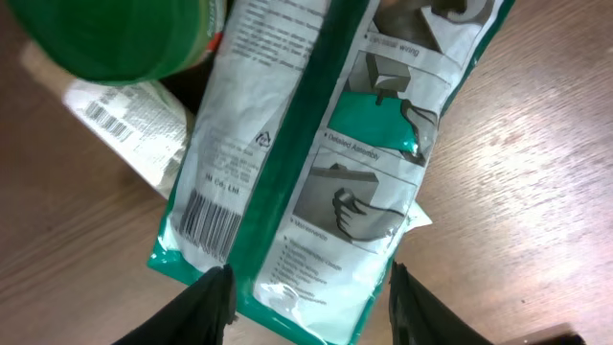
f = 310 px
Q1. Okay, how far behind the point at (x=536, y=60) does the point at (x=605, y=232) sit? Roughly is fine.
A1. About 50 mm.

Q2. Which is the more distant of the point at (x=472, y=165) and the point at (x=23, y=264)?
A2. The point at (x=23, y=264).

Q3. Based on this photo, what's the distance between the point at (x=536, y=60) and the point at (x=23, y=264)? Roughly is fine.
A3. About 461 mm.

